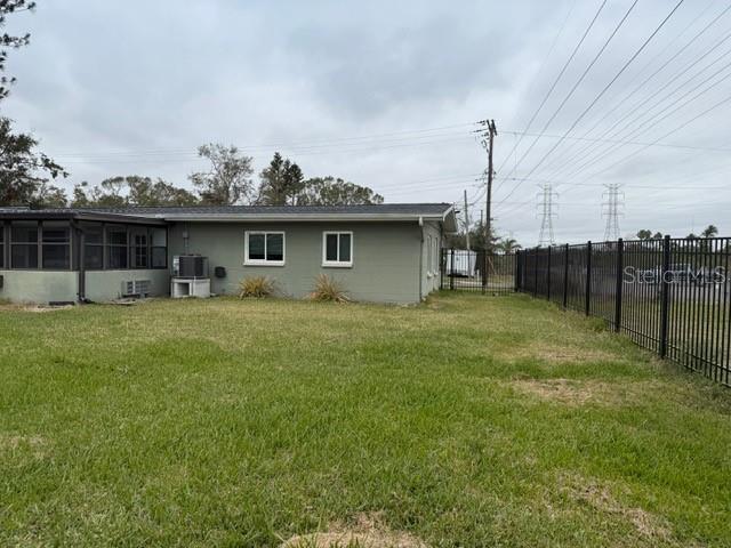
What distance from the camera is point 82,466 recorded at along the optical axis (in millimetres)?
3309

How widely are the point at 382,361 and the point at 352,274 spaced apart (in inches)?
339

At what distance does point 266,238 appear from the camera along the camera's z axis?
15.9m

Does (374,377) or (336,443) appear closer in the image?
(336,443)

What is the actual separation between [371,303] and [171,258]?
6.55 metres

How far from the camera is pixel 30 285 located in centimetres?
1313

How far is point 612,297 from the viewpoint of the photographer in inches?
378

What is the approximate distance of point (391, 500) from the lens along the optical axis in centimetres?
295

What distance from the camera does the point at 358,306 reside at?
44.6 ft

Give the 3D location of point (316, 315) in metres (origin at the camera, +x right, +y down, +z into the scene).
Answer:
(-1.02, 0.88, 11.21)

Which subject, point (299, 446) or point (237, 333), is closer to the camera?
point (299, 446)

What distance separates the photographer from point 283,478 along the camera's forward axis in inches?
125

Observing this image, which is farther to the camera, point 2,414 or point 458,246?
point 458,246

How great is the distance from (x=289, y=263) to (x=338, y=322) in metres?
5.81

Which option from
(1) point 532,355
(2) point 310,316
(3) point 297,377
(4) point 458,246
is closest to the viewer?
(3) point 297,377

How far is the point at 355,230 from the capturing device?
15008 mm

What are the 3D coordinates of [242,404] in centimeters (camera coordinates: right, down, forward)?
(-105, 112, 455)

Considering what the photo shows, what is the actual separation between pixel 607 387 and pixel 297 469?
382cm

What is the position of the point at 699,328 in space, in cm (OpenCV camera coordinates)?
(386, 63, 615)

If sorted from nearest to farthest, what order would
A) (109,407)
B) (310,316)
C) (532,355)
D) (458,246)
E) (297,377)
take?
(109,407)
(297,377)
(532,355)
(310,316)
(458,246)

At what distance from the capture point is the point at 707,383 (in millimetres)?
5730

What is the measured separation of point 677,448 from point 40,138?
2998cm

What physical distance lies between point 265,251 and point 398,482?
43.6 feet
